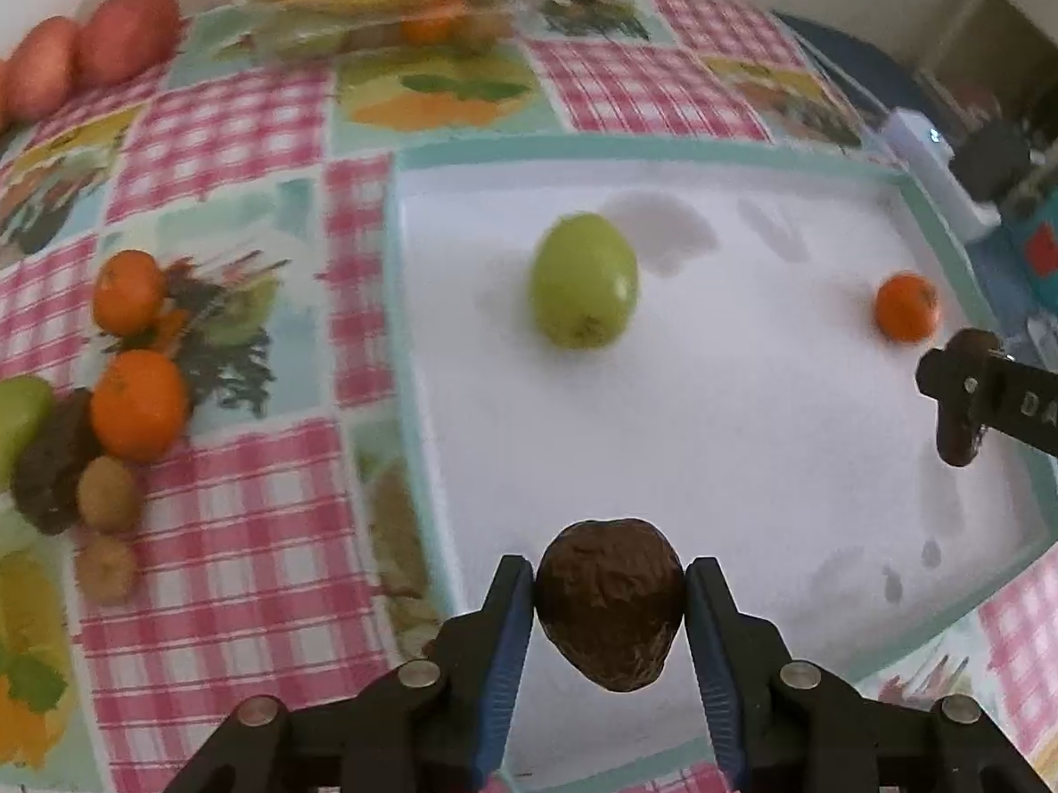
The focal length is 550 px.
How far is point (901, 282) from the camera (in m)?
0.233
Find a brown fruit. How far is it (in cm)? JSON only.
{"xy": [610, 589], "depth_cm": 10.8}
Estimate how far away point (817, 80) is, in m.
0.362
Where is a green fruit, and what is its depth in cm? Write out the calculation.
Position in the image: (585, 267)
Endpoints: (529, 281), (638, 281)
Apparent size = 638 − 529 = 109 px
Real size ≈ 3.7 cm
Distance from the camera = focal length × real size ÷ apparent size = 550 × 3.7 ÷ 109 = 18.7 cm
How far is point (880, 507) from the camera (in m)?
0.213
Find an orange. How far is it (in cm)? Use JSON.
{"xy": [139, 396], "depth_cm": 13.0}
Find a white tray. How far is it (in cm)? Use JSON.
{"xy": [753, 416], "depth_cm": 21.1}
